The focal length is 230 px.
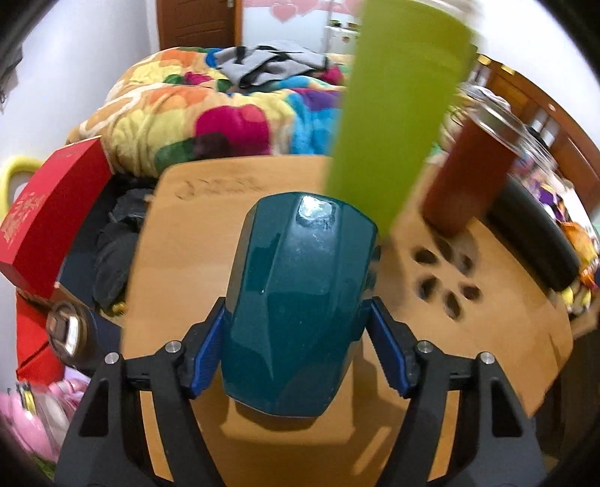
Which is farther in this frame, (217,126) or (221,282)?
(217,126)

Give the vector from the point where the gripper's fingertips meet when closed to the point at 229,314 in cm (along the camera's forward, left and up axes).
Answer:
(-4.3, 2.9, 0.5)

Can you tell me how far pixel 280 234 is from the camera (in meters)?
0.087

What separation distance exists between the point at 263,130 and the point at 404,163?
317 millimetres

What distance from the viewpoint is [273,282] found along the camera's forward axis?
0.269 feet

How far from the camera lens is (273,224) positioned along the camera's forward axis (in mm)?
90

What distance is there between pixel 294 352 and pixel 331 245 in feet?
0.137

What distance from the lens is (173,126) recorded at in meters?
0.315

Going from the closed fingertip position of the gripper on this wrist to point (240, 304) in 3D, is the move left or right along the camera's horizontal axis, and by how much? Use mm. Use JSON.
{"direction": "left", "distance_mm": 23}

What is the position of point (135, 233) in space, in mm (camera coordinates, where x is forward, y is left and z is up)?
(335, 295, 15)

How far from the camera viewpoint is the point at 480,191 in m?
0.139

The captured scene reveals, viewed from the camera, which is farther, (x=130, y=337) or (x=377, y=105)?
(x=130, y=337)

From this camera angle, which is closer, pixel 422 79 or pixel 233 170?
pixel 422 79

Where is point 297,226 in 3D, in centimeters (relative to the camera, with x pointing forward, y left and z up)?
(8.8, 0.1, 0.6)

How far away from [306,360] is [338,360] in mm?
14

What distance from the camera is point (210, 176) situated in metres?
0.208

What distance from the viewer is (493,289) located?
16.0 centimetres

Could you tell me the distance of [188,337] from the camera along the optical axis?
7.7 centimetres

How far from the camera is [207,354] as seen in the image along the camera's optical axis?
7.4 cm

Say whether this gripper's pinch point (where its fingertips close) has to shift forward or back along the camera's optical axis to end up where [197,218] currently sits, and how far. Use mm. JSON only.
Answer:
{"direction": "forward", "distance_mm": 47}

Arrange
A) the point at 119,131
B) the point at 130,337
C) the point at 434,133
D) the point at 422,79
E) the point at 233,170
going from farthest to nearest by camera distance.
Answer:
the point at 119,131
the point at 233,170
the point at 130,337
the point at 434,133
the point at 422,79

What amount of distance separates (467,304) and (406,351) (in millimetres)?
132

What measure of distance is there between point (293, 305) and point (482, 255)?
0.217m

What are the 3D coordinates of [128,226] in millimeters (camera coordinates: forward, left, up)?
(331, 311, 29)

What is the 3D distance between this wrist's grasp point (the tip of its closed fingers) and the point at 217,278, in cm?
6.1

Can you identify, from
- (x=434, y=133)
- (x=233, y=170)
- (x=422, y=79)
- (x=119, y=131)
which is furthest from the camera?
(x=119, y=131)

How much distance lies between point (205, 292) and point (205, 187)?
104mm
